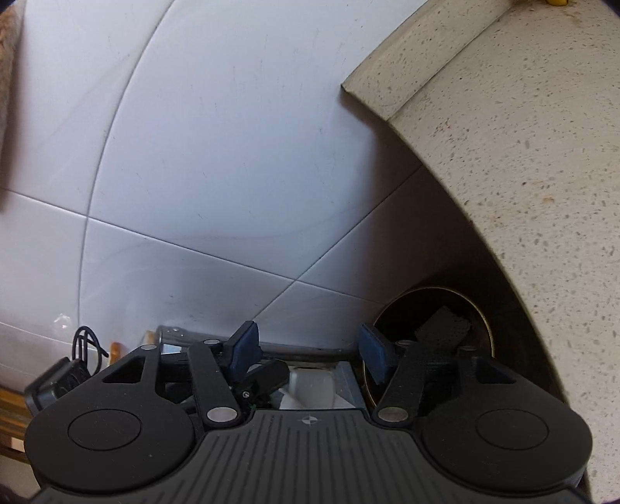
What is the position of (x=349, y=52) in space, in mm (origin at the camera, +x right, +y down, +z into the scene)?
(25, -140, 152)

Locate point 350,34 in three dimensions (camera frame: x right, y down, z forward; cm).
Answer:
(2.5, -14.8, 14.2)

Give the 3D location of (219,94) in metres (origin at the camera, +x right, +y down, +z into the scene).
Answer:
(-0.061, -0.112, 0.160)

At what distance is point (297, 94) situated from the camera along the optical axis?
0.17 metres

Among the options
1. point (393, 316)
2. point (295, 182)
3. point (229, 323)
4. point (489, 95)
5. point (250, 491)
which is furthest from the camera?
point (393, 316)

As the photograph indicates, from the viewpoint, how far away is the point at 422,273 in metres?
0.39

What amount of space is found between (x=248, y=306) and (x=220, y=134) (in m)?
0.23

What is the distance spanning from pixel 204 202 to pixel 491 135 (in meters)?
0.21

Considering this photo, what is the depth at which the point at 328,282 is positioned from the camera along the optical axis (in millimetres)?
361

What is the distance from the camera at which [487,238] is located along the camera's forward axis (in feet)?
0.36

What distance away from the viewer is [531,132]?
0.10 meters

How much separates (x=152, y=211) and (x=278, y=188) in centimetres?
11.3

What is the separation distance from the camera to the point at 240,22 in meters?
0.12

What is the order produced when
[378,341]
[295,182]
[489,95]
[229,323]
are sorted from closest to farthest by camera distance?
[378,341], [489,95], [295,182], [229,323]

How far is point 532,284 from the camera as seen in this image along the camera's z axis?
0.09 meters

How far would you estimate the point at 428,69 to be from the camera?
0.500 ft

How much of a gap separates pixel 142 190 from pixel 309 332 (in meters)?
0.34

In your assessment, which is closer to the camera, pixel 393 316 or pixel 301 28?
pixel 301 28

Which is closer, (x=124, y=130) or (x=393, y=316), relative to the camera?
(x=124, y=130)

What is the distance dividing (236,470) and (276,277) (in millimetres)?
289

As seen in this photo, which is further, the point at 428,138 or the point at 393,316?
the point at 393,316

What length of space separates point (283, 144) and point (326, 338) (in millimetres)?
370

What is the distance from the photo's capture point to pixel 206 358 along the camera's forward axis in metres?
0.08
